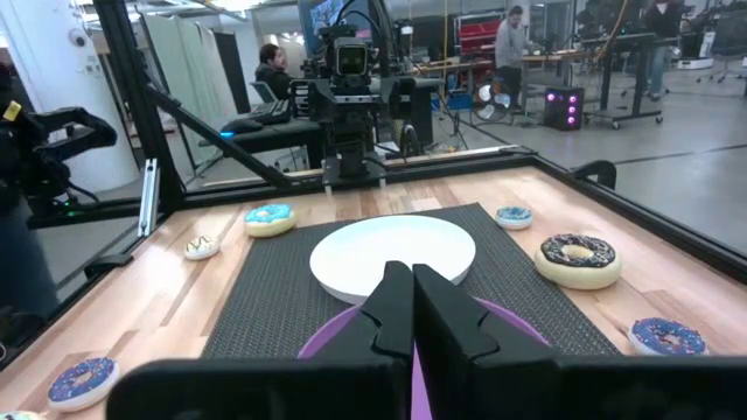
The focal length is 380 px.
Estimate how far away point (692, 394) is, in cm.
3.6
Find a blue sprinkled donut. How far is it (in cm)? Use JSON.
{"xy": [660, 337], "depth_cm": 29.6}
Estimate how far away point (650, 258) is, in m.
0.421
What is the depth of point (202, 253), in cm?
53.3
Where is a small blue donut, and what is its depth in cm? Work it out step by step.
Location: (273, 211)
Opposite edges: (248, 213), (291, 213)
Size in the image = 291 − 248 = 43 px
Physical size ≈ 7.1 cm
Depth = focal length × physical size ÷ size in the image = 380 × 7.1 ÷ 43 = 62.7 cm
